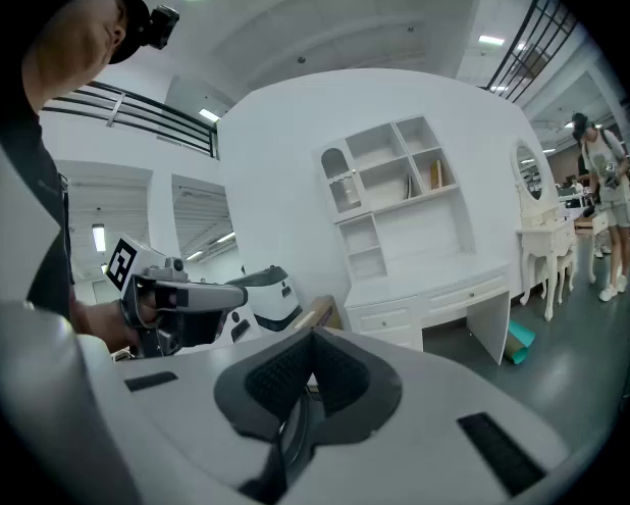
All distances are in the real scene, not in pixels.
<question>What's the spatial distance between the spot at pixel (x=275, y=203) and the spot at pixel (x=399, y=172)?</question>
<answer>Approximately 126.0 centimeters</answer>
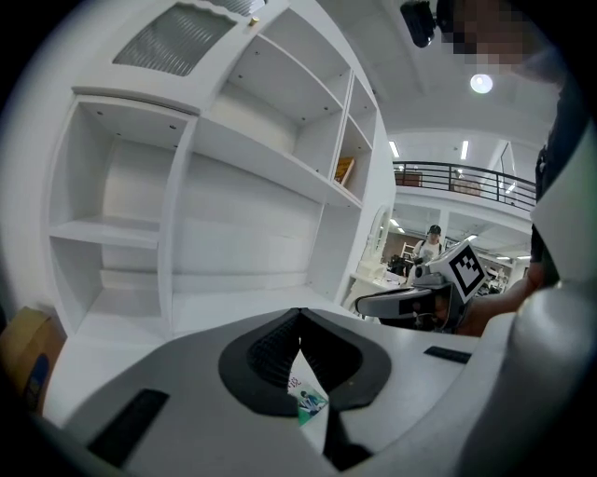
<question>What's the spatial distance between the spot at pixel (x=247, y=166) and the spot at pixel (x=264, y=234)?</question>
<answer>Approximately 29.1 centimeters</answer>
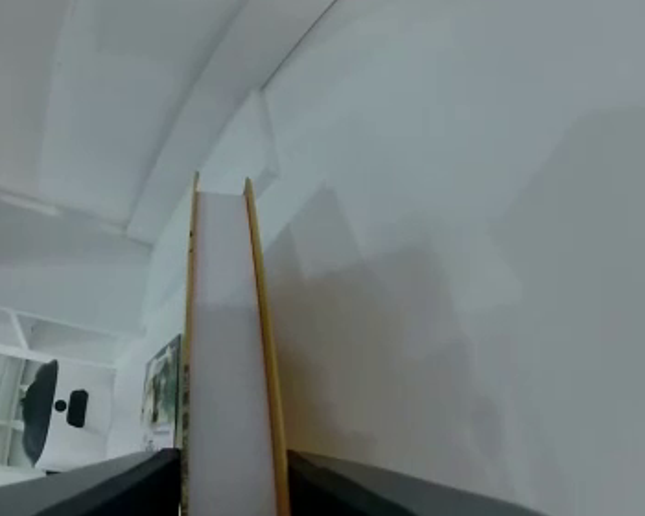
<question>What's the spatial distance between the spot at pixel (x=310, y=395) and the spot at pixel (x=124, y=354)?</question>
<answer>Approximately 59.7 centimeters</answer>
